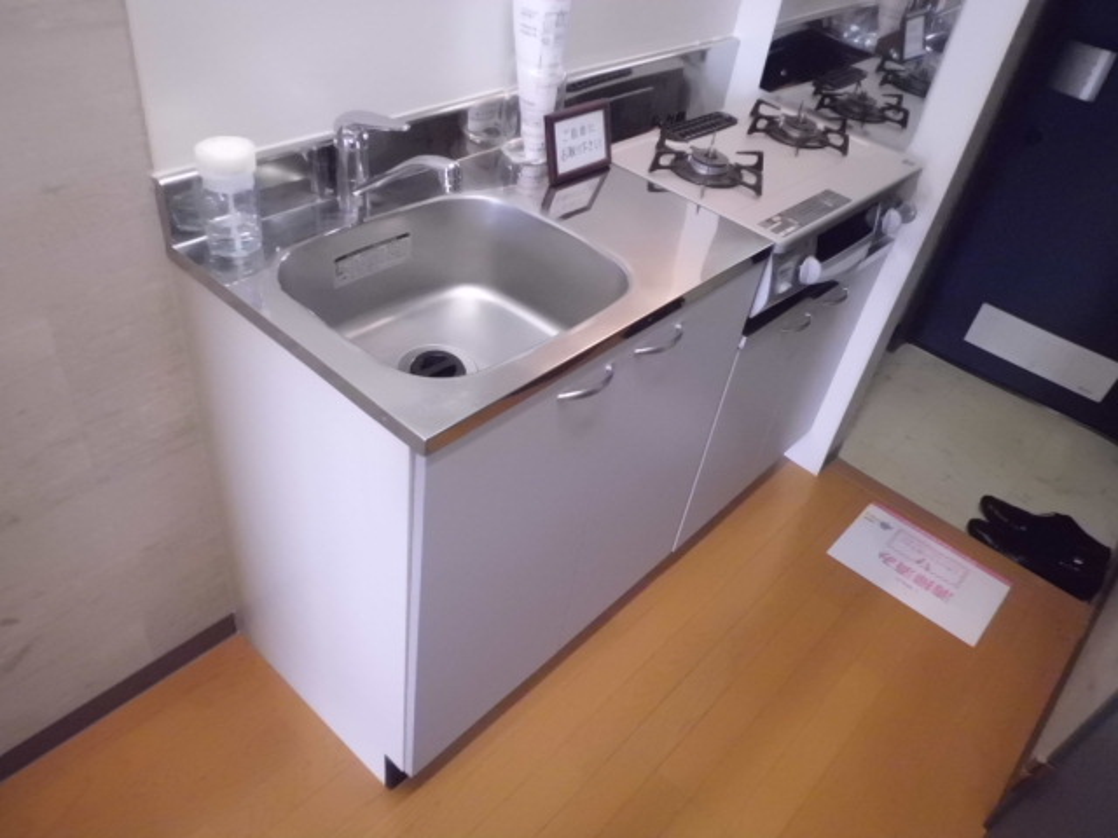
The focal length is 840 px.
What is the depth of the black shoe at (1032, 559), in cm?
208.6
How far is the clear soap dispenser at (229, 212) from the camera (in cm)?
105.8
